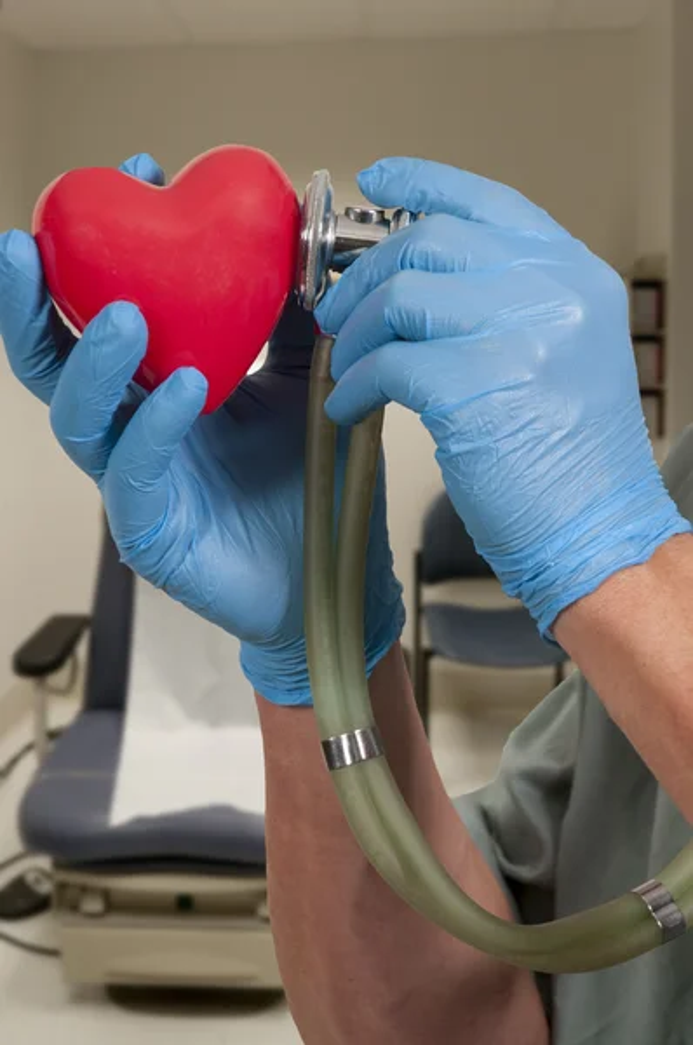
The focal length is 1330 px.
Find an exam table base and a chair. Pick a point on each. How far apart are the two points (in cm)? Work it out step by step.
Exam table base: pixel (164, 930), depth ≈ 330.6 cm
Chair: pixel (136, 862), depth ≈ 325.8 cm
Gap across the image ≈ 19.1 cm
Depth gap = 330.6 − 325.8 = 4.8 cm
Straight-line distance = √(gap across the image² + depth gap²) = √(19.1² + 4.8²) = 19.7 cm
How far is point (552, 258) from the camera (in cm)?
164.5
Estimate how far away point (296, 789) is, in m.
1.830
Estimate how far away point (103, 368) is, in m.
1.621
